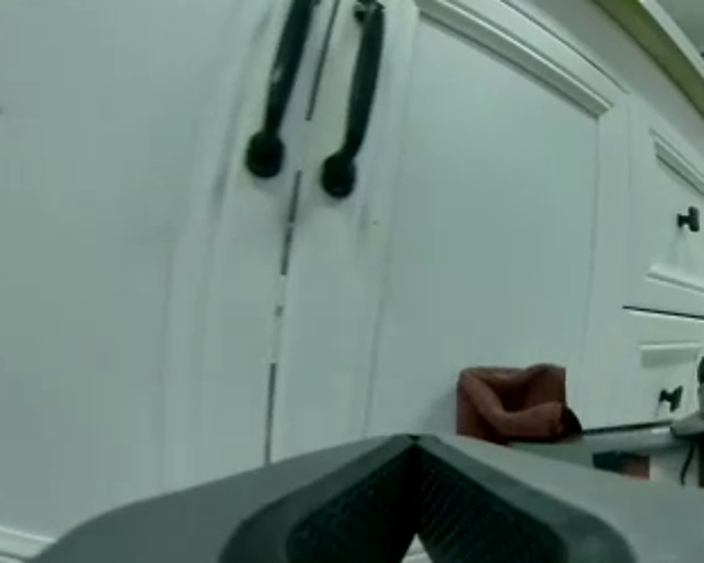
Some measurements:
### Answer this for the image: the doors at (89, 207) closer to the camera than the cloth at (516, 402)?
yep

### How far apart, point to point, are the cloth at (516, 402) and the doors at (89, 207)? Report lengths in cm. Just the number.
24.5

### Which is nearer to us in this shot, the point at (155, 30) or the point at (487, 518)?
point at (487, 518)

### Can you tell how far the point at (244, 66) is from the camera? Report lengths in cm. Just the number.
15.6

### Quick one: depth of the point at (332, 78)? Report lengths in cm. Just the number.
16.9

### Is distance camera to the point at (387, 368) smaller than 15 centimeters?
nope

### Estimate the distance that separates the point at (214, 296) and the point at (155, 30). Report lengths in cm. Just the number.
14.1

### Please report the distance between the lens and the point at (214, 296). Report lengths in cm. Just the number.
15.9

